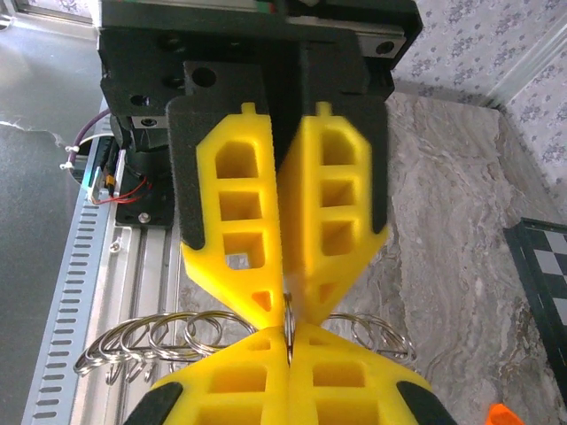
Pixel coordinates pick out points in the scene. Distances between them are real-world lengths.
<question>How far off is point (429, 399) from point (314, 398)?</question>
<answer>1.9 centimeters</answer>
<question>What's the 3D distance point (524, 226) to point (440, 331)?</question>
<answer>25.0 centimeters</answer>
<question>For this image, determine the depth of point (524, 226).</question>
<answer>57.2 centimeters</answer>
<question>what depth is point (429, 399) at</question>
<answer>5.7 centimeters</answer>
